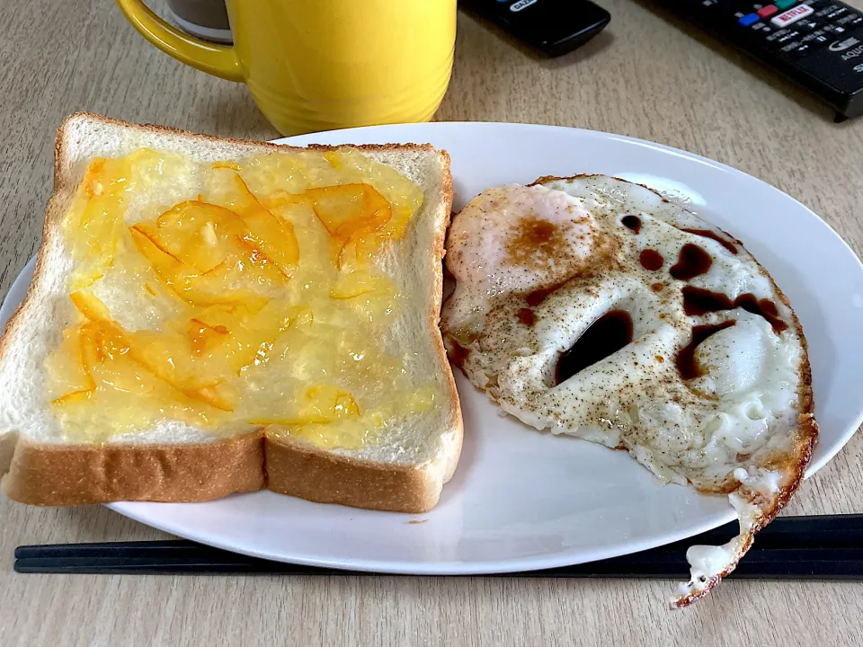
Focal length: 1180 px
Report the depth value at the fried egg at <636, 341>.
33.3 centimeters.
